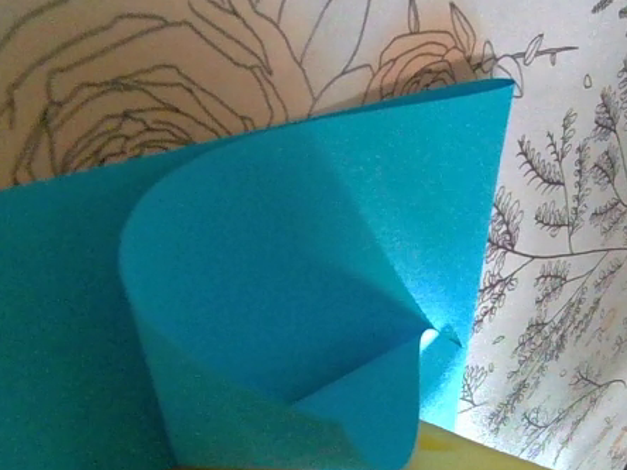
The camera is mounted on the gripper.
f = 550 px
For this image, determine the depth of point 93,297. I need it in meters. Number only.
0.059
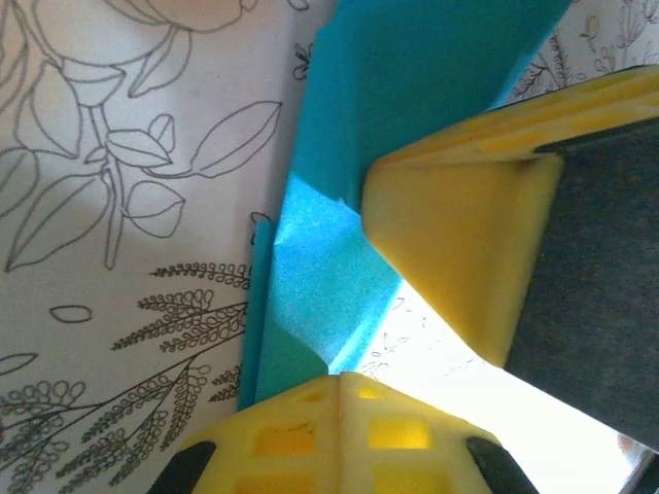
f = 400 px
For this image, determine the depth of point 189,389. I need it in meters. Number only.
0.076
